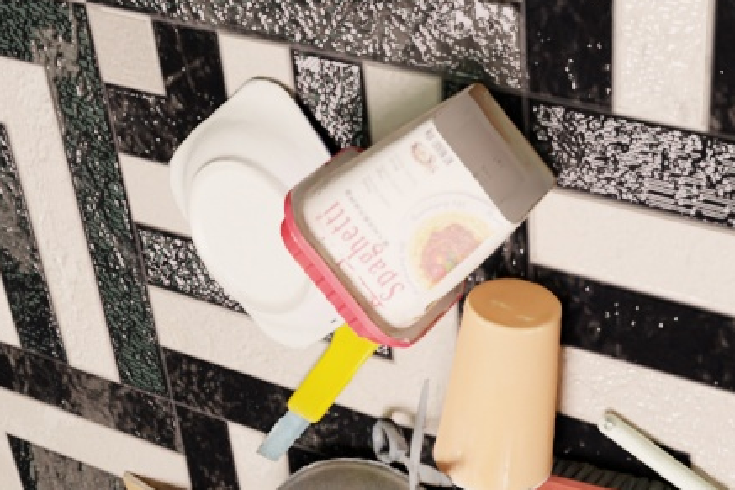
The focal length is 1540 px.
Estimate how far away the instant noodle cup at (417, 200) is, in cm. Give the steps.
Opposite edges: (318, 290), (520, 130)
Real size parallel to the image plane ≈ 15.0 cm
Apparent size = sqrt((520 - 318)^2 + (290 - 130)^2) = 258 px
Depth = focal length * real size / apparent size = 1540 * 15.0 / 258 = 89.5 cm
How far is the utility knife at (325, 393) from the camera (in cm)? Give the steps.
Opposite edges: (359, 336), (271, 460)
Real size parallel to the image plane ≈ 10.9 cm
Apparent size = sqrt((359 - 271)^2 + (460 - 336)^2) = 152 px
Depth = focal length * real size / apparent size = 1540 * 10.9 / 152 = 110.4 cm
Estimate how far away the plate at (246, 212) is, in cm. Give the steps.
Opposite edges: (223, 102), (327, 339)
Real size parallel to the image plane ≈ 17.2 cm
Apparent size = sqrt((327 - 223)^2 + (339 - 102)^2) = 259 px
Depth = focal length * real size / apparent size = 1540 * 17.2 / 259 = 102.3 cm
